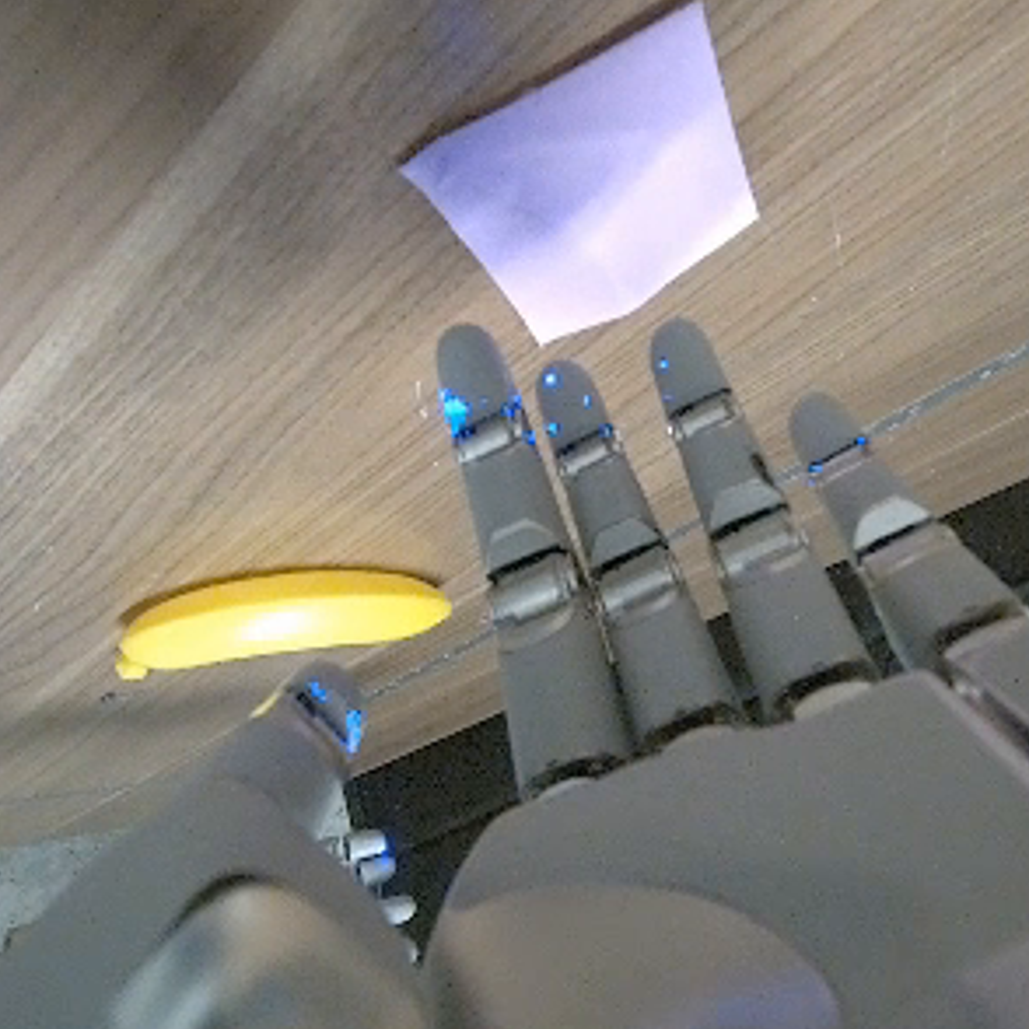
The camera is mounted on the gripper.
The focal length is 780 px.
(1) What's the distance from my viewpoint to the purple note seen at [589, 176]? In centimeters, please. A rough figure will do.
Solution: 20 centimeters
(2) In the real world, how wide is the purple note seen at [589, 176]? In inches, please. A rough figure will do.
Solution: 3 inches
